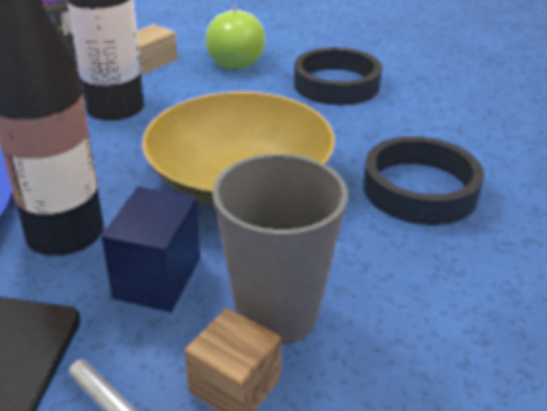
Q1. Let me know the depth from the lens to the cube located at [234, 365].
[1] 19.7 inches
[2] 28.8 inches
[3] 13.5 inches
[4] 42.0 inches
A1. 3

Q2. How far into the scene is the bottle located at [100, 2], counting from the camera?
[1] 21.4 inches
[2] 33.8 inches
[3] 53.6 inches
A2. 1

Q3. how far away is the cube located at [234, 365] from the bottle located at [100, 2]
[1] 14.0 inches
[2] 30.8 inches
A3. 1

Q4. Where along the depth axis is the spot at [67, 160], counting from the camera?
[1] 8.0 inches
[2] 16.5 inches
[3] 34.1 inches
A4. 2

